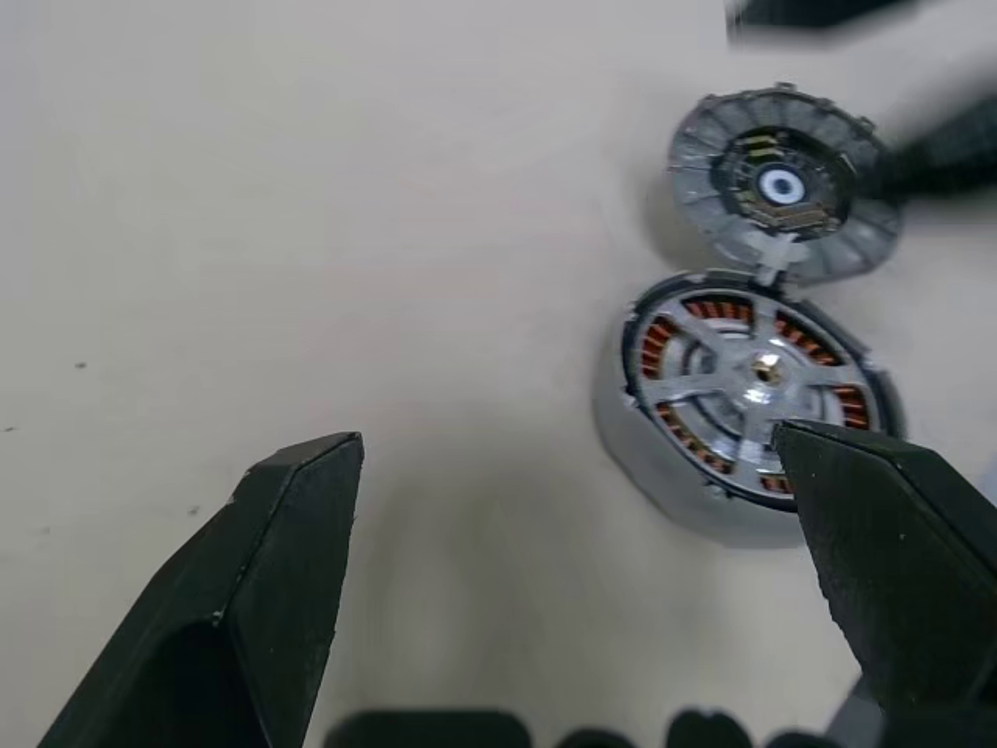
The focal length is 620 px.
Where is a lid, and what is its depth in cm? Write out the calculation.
Pixel: (767, 162)
Edge pixels: (679, 204), (863, 171)
Size in pixels = √((863 - 679)² + (204 - 171)²) = 187 px
Physical size ≈ 6.3 cm
Distance = focal length × physical size / size in pixels = 620 × 6.3 / 187 = 20.9 cm
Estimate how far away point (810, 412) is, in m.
0.179
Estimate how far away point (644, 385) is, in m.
0.176
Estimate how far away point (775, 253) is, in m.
0.196
